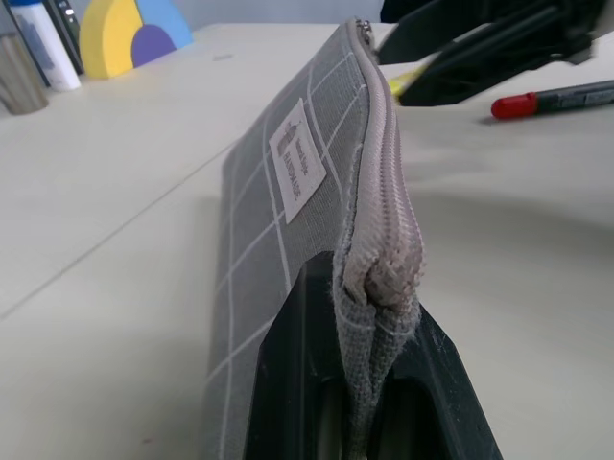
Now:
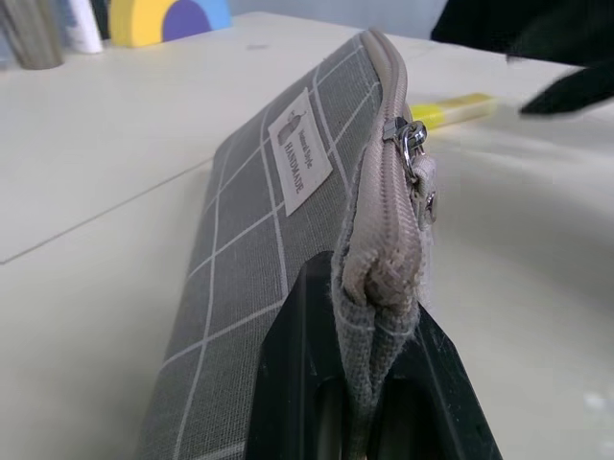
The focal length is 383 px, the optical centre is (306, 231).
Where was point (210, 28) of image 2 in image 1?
[175, 47]
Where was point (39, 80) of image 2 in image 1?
[32, 123]
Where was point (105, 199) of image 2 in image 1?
[124, 213]
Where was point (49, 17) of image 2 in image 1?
[29, 64]
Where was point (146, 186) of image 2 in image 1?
[156, 196]
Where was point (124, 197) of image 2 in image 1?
[140, 209]
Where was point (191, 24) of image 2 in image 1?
[157, 46]
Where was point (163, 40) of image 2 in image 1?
[134, 66]
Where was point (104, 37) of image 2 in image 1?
[79, 73]
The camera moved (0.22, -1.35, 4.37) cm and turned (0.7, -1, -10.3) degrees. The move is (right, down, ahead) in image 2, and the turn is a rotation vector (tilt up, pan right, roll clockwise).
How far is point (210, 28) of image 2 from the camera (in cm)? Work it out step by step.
Match in image 1: (175, 47)
Lens distortion: small
Corrected for the turn = (175, 47) rotated by (-0.7, 1, 10.3) degrees = (217, 34)
Disparity in x = 217 - 210 = 7 px, too small to triangulate
Depth ~ 63.5 cm
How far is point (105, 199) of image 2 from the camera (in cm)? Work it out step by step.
Match in image 1: (124, 213)
Lens distortion: small
Corrected for the turn = (124, 213) rotated by (-0.7, 1, 10.3) degrees = (138, 186)
Disparity in x = 138 - 105 = 33 px
Pixels from centre = 138 - 306 = -168 px
Depth = (focal length * move right - pixels from centre * move ahead) / disparity = (383 * 0.22 - (-168) * 4.37) / 33 = (84.26 - (-734.16)) / 33 = 818.42 / 33 = 24.8 cm
